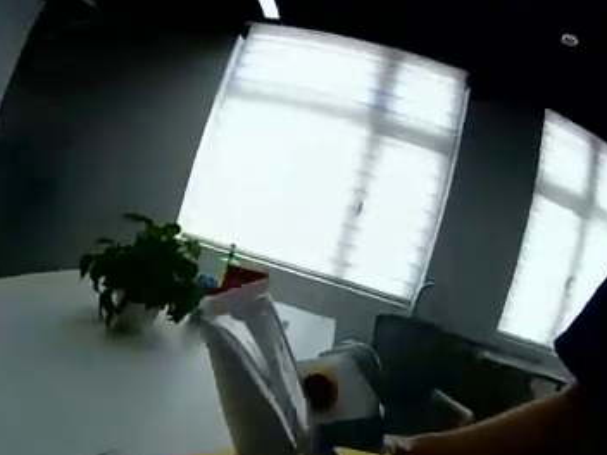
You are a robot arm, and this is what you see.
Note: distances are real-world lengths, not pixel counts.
what is distance between pixel [231, 269] and pixel [12, 186]
Tell me briefly. Looks like 8.6 ft.
Are the camera and pixel [173, 302] more than 5 ft apart? no
Check which of pixel [25, 73] and pixel [523, 354] is farther from the camera. Tell me briefly. Pixel [25, 73].
What is the depth separation between pixel [231, 269] and pixel [59, 102], the farther of the two? Tell me briefly. 3.1 ft, approximately.
How far do you reckon pixel [25, 73] is from pixel [59, 102]? Tell me briefly. It's about 2.6 ft.
